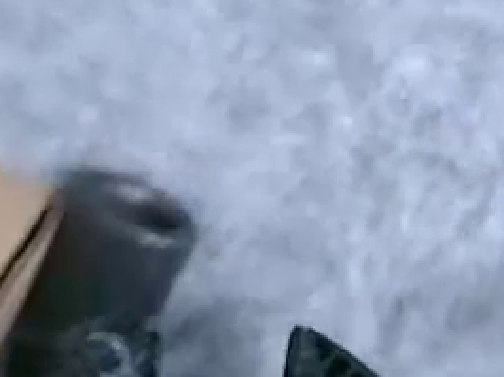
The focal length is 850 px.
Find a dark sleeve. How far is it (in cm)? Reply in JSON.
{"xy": [107, 252], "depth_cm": 12.2}
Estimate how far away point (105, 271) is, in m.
0.12
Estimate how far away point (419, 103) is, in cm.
12.0
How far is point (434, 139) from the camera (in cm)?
12.2
